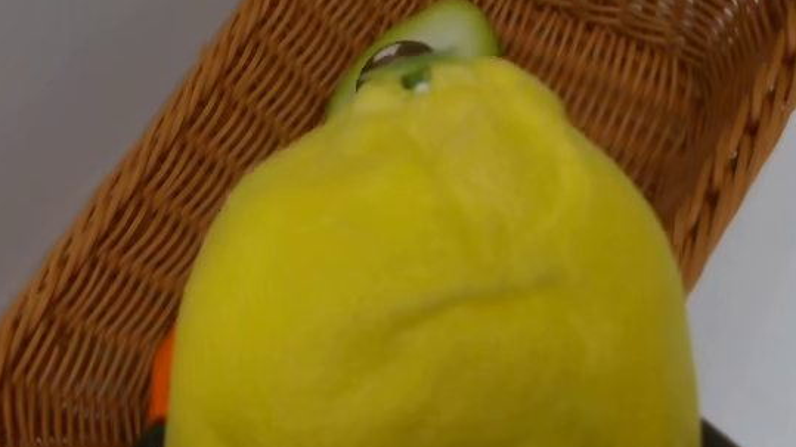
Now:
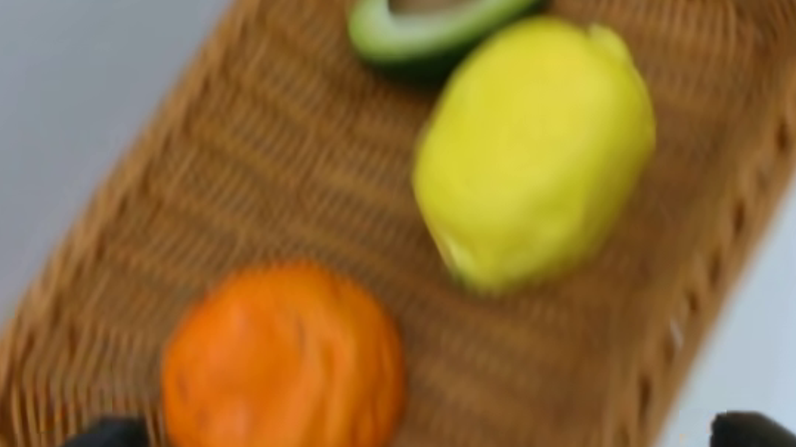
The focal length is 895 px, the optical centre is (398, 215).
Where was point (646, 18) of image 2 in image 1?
[599, 64]
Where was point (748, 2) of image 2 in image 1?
[688, 59]
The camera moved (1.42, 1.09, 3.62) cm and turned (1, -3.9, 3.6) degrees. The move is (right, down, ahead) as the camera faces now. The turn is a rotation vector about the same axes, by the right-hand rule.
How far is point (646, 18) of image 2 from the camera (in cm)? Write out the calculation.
Match in image 1: (599, 64)
Lens distortion: small
Without the rotation = (599, 64) rotated by (-1, 3.9, -3.6) degrees = (654, 63)
Parallax in y = 63 - 18 = 45 px
Pixels from centre = 63 - 215 = -152 px
Depth = (focal length × move down - pixels from centre × move ahead) / parallax = (895 × 1.09 - (-152) × 3.62) / 45 = (975.55 - (-550.24)) / 45 = 1525.79 / 45 = 33.9 cm
